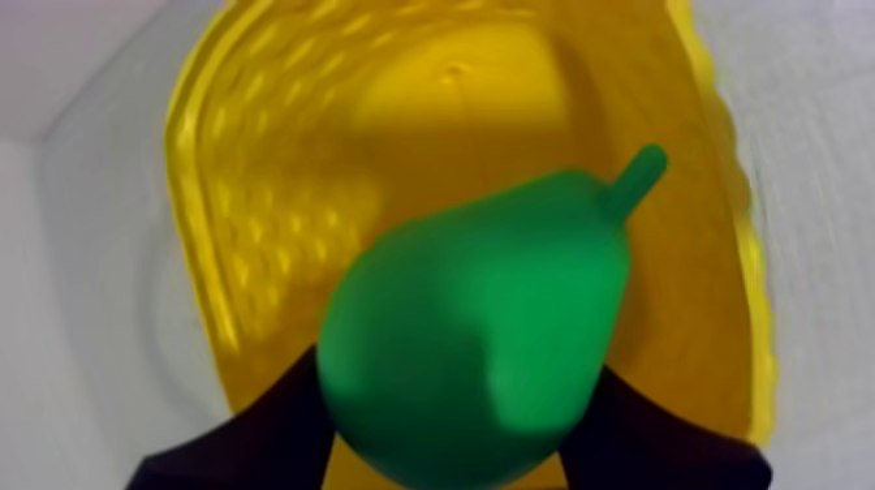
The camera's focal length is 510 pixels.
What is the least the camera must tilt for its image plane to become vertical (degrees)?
70

